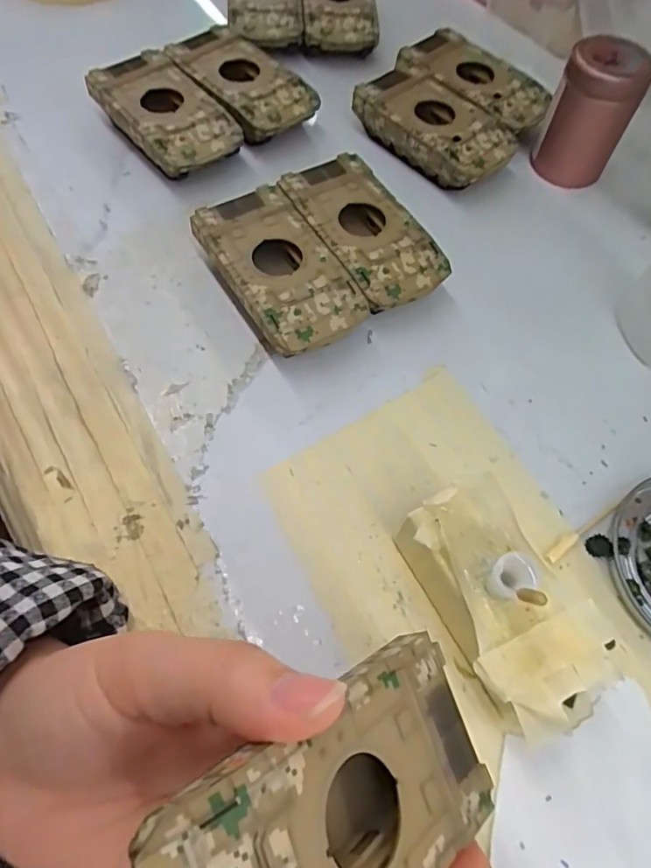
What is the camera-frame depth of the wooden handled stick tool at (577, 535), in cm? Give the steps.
Opposite edges: (549, 563), (617, 502)
True size parallel to the image plane: about 3.9 cm
Apparent size = sqrt((617 - 549)^2 + (563 - 502)^2) = 91 px
Focal length: about 570 px
Distance from the camera = focal length * true size / apparent size = 570 * 3.9 / 91 = 24.4 cm
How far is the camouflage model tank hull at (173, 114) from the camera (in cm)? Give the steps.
Opposite edges: (114, 64), (213, 161)
True size parallel to the image plane: about 8.2 cm
Apparent size = sqrt((213 - 114)^2 + (161 - 64)^2) = 139 px
Distance from the camera = focal length * true size / apparent size = 570 * 8.2 / 139 = 33.6 cm
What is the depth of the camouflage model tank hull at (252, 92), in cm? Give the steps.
Opposite edges: (203, 32), (291, 127)
True size parallel to the image plane: about 8.0 cm
Apparent size = sqrt((291 - 203)^2 + (127 - 32)^2) = 129 px
Distance from the camera = focal length * true size / apparent size = 570 * 8.0 / 129 = 35.3 cm
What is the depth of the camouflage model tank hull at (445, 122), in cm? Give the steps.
Opposite edges: (363, 82), (493, 173)
True size parallel to the image plane: about 9.6 cm
Apparent size = sqrt((493 - 363)^2 + (173 - 82)^2) = 159 px
Distance from the camera = focal length * true size / apparent size = 570 * 9.6 / 159 = 34.4 cm
